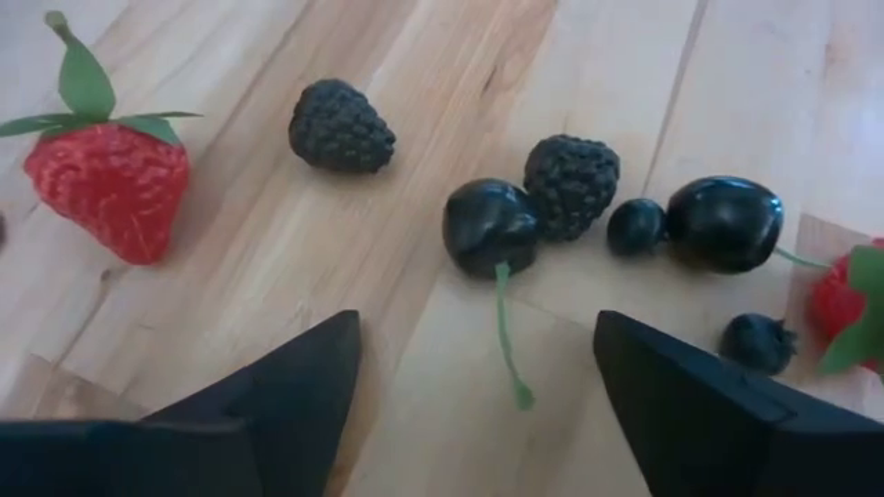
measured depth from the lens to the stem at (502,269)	10.6 centimeters
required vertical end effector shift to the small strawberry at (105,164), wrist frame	Up 4.0 centimeters
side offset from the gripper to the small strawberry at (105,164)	Left 8.4 centimeters
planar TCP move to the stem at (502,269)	Right 0.3 centimeters, up 1.5 centimeters
